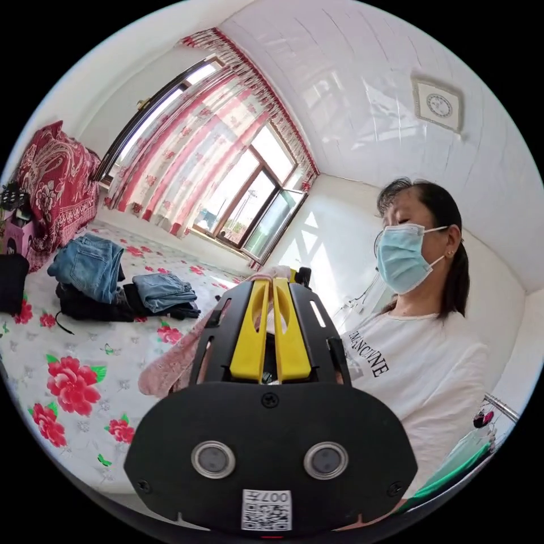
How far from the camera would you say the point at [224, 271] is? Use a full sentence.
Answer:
From the viewpoint of this photo, the point at [224, 271] is 2.55 m away.
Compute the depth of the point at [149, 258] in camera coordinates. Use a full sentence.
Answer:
The photo places the point at [149, 258] at a depth of 1.21 m.
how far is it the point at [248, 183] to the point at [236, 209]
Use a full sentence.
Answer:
Taking depth into account, the point at [248, 183] and the point at [236, 209] are 0.49 m apart.
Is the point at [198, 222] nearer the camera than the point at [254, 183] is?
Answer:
Yep
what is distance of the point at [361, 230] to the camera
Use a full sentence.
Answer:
The camera sees the point at [361, 230] at a depth of 2.34 m.
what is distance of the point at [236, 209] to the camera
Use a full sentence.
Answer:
Seen from the camera, the point at [236, 209] lies at a depth of 2.51 m.
